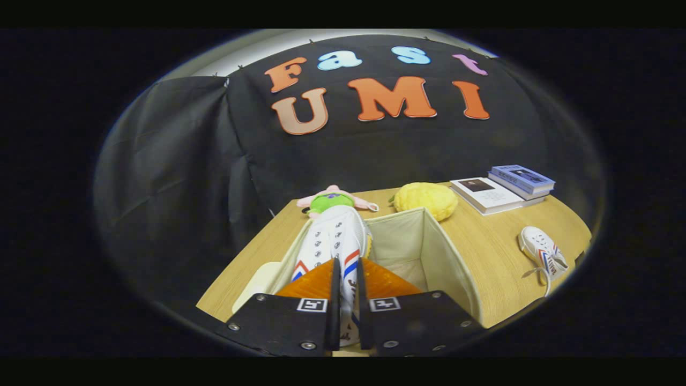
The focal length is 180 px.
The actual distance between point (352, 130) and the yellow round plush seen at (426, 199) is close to 0.542 m.
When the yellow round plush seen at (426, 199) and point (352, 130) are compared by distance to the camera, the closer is the yellow round plush seen at (426, 199).
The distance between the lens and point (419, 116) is 0.667 m.
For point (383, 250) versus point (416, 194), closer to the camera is point (383, 250).
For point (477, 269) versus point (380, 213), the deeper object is point (380, 213).
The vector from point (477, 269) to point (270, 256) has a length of 0.516 m.
